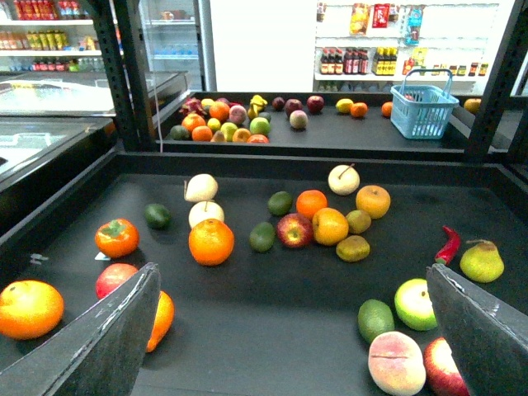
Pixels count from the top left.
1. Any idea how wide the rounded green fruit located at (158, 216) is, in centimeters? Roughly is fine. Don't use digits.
Six centimetres
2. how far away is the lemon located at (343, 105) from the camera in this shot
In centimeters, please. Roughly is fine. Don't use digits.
One hundred seventy-one centimetres
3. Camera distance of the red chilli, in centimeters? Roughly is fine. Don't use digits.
Seventy centimetres
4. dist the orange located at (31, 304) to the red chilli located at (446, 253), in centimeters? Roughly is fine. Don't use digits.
Eighty centimetres
